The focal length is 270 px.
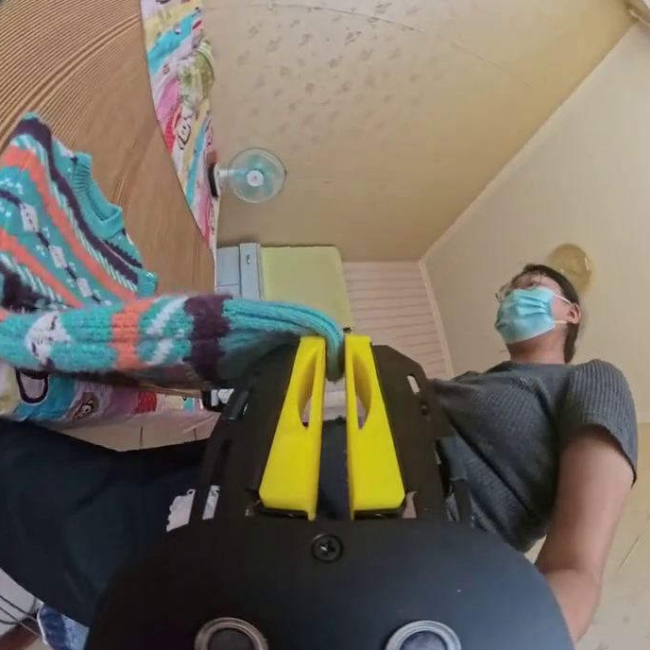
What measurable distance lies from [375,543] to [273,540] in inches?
0.86

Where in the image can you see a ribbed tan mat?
(5, 114)

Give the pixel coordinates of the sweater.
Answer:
(61, 256)

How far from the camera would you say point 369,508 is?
0.057 metres

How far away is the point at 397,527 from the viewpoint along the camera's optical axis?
0.152ft

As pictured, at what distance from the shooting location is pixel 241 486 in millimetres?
61

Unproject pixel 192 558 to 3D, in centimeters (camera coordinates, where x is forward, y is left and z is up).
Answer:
(3.9, 3.0, -5.0)

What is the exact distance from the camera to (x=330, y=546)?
1.78 inches

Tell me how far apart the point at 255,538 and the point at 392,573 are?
0.098ft

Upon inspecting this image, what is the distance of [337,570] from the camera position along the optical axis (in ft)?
0.128

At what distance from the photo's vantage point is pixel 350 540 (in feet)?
0.146

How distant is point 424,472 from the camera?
0.208 ft

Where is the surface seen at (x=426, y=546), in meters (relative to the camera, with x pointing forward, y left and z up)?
(0.042, -0.021, -0.047)

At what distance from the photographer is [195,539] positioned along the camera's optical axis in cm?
4.3
